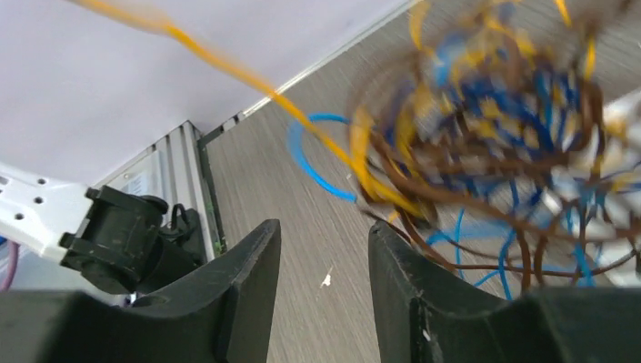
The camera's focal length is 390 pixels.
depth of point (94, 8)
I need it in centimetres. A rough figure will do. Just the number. 53
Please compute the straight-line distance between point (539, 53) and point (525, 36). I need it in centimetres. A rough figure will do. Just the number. 3
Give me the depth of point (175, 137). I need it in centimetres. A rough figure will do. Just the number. 67
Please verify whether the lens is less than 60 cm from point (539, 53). yep
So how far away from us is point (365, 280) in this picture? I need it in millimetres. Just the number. 364
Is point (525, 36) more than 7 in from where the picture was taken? yep
